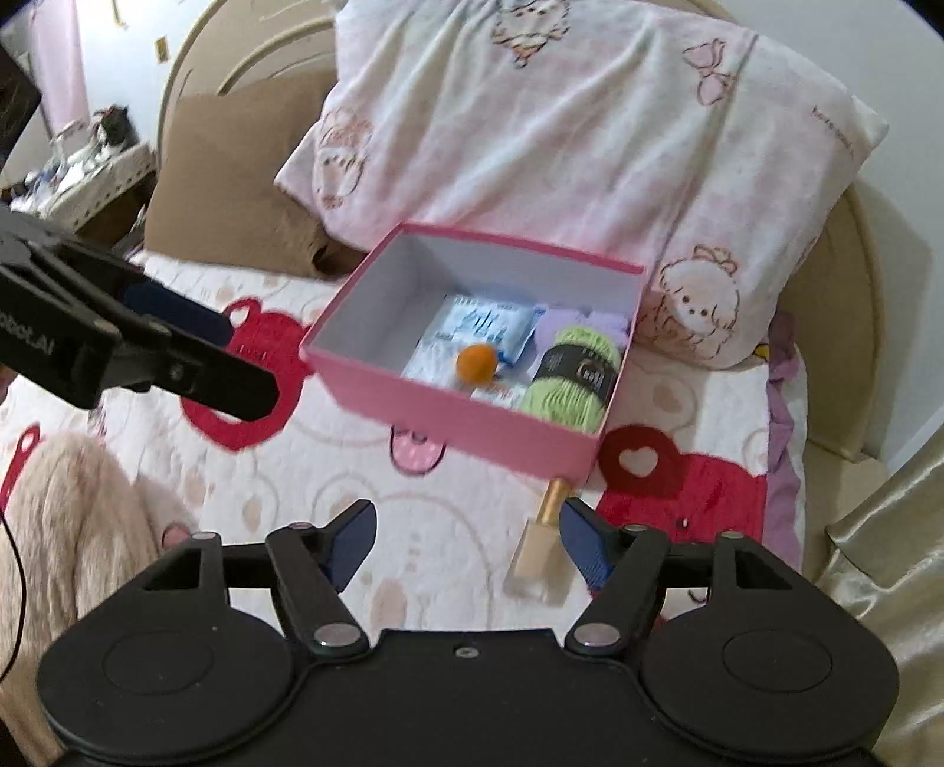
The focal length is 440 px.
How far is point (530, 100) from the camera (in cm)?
37.1
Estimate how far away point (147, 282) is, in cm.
15.3
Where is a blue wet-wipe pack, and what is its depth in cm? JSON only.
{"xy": [466, 320], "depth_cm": 50.0}
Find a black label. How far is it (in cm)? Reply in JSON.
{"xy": [575, 363], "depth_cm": 36.7}
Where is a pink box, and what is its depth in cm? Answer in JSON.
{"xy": [365, 337], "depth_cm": 48.6}
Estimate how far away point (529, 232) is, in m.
0.47
